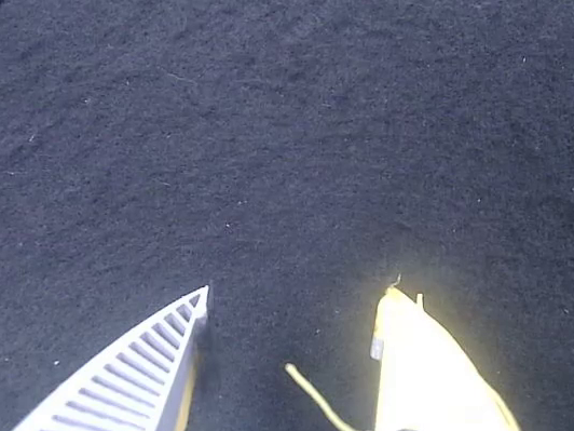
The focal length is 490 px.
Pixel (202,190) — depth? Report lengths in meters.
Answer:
0.188 meters
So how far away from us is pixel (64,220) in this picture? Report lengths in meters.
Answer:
0.176 meters
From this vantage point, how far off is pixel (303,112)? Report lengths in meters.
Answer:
0.205 meters
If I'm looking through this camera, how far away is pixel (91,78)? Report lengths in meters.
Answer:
0.196 meters
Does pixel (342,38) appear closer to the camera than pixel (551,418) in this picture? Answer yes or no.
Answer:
no
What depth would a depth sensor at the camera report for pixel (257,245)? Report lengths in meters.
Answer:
0.184 meters
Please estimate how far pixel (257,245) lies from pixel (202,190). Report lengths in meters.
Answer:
0.030 meters
